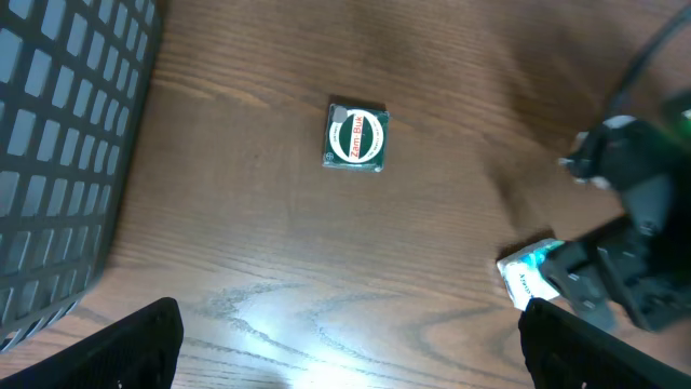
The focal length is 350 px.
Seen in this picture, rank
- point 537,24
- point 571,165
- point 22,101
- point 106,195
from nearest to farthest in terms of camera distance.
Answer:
point 22,101
point 571,165
point 106,195
point 537,24

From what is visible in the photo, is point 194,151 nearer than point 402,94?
Yes

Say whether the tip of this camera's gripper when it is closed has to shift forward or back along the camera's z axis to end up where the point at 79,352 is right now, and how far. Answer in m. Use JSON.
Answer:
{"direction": "back", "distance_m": 0.031}

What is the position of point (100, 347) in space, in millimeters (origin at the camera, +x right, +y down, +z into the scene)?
(-48, 29, 67)

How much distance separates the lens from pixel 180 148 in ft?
1.207

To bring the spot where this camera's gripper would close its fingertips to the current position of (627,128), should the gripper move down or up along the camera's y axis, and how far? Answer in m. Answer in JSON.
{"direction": "up", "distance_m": 0.081}

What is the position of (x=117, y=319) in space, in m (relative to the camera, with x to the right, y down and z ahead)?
(-0.234, 0.125, 0.351)

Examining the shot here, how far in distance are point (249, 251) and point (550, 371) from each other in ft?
1.061

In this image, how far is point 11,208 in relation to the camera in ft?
0.665

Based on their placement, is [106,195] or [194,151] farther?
[194,151]

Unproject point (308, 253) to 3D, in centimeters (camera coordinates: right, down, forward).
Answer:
(-4.3, 6.1, 37.3)

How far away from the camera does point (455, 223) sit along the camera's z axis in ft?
1.282

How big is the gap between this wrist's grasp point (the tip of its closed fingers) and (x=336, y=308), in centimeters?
29.0

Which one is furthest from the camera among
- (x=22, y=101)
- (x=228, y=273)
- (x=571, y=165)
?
(x=228, y=273)

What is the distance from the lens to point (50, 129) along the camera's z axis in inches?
8.74

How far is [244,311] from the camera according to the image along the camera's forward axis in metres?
0.363

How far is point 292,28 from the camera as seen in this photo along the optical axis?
388 millimetres

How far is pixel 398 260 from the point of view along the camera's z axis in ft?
1.253

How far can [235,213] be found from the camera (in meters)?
0.369

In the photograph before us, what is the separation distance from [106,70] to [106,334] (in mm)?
277

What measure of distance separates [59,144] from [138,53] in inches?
4.93

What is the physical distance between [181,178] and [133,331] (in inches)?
12.63

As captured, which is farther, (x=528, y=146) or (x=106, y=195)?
(x=528, y=146)

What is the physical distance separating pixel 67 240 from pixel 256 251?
15.9 cm

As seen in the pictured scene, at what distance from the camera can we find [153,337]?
0.271 ft

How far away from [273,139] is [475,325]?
30.0 cm

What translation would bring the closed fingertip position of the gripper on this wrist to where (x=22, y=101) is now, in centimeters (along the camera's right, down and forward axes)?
(-18.3, -8.7, 10.0)
